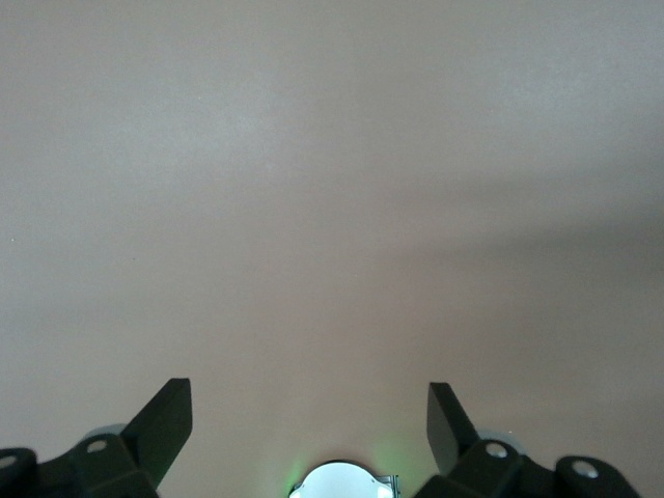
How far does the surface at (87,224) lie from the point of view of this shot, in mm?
The camera is 619 mm from the surface at (87,224).

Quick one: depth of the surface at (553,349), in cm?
Approximately 63.9 cm.

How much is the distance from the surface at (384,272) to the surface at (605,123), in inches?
Estimated: 14.7 in.

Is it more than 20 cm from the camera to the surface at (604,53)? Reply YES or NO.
YES

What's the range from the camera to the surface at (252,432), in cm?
69.5 cm.

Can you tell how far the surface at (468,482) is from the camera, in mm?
Estimated at 94 mm.

